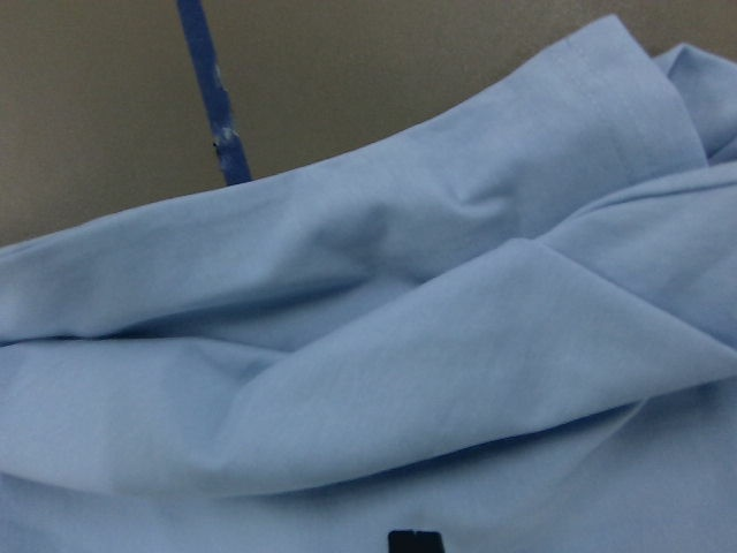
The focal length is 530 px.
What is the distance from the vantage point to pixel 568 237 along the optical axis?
0.526 feet

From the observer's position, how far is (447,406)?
0.16 metres

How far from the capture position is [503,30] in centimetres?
17.6

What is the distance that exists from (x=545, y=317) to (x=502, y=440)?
42mm

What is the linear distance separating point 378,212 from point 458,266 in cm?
3.1

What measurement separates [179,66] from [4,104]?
83 mm

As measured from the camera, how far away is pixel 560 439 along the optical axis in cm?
16.3

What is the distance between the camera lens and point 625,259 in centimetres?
15.5

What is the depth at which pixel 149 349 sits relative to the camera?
0.606 ft

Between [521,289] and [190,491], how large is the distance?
119 mm

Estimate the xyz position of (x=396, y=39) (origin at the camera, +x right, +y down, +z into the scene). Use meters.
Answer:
(0.009, -0.082, 0.185)

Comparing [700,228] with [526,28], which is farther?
[526,28]

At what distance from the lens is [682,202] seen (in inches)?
6.06

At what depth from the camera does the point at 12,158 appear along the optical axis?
221 mm

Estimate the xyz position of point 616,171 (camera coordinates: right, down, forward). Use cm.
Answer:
(7.5, -3.1, 16.2)

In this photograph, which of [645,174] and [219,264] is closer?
[645,174]

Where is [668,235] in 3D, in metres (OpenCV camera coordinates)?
(0.086, -0.011, 0.153)

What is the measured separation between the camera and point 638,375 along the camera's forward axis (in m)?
0.15

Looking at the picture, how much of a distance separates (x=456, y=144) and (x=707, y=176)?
0.07 meters

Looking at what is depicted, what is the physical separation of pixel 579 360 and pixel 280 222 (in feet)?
0.34

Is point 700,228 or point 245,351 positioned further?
point 245,351
